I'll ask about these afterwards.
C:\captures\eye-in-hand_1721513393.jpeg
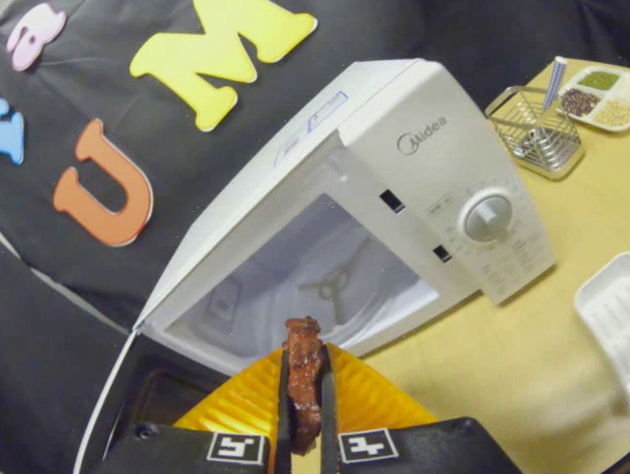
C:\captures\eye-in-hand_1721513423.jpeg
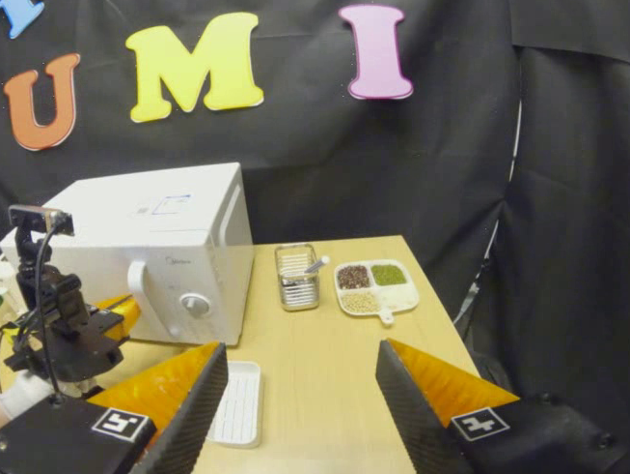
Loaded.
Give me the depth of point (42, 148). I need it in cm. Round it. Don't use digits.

sixty-two centimetres

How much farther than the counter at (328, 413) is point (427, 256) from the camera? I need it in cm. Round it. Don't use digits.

sixty centimetres

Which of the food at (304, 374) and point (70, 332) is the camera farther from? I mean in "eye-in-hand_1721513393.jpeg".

point (70, 332)

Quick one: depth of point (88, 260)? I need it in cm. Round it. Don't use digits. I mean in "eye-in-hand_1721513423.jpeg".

thirty-five centimetres

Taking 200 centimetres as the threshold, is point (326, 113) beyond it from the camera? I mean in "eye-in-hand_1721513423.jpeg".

no

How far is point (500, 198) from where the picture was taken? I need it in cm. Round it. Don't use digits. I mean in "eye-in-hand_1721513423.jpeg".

eighty-eight centimetres

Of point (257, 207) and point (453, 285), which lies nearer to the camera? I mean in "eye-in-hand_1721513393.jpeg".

point (257, 207)

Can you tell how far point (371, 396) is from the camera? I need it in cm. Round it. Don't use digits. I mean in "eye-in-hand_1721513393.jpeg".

nine centimetres

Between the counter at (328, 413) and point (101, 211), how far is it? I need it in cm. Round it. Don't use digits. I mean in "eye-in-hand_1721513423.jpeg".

fifty centimetres

